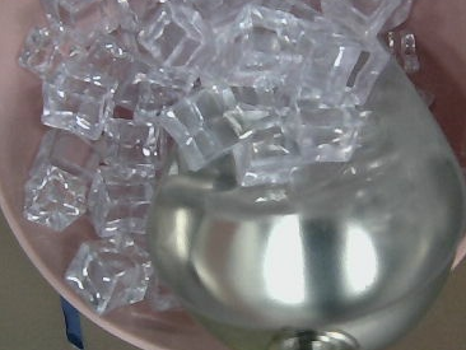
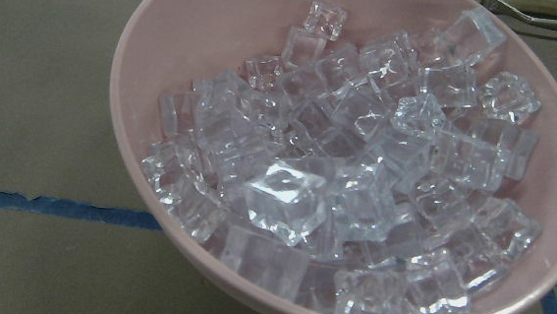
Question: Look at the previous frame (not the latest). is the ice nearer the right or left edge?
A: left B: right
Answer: A

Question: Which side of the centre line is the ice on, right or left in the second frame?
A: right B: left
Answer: A

